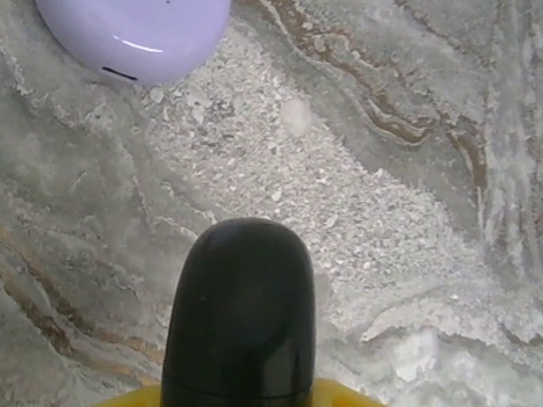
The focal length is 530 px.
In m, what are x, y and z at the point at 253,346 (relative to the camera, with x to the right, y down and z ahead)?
(-0.002, 0.017, 0.063)

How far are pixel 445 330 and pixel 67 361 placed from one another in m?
0.139

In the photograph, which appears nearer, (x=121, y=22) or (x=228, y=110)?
(x=121, y=22)

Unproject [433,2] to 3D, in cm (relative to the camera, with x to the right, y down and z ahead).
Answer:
(6.5, -8.1, 22.2)

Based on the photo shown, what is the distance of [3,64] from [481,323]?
190mm

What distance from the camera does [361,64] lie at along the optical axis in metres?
0.191

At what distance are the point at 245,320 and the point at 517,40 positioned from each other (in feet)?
0.808

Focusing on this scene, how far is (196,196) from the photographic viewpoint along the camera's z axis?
5.62 inches

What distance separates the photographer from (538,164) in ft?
0.845

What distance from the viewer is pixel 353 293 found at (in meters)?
0.174

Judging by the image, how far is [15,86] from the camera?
4.61 inches

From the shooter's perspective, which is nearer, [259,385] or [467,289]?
[259,385]

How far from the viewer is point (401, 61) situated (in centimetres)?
20.4

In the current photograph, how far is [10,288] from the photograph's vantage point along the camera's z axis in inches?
4.37

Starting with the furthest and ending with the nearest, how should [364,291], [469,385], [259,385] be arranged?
[469,385]
[364,291]
[259,385]

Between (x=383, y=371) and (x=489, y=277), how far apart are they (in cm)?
7.2

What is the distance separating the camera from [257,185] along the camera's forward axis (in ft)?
0.511

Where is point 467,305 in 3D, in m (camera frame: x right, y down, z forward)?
(0.075, 0.039, 0.210)

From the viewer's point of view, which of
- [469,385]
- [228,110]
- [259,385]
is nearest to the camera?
[259,385]

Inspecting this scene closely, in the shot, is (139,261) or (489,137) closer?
(139,261)

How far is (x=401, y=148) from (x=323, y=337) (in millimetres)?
76

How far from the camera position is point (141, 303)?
12.9 cm
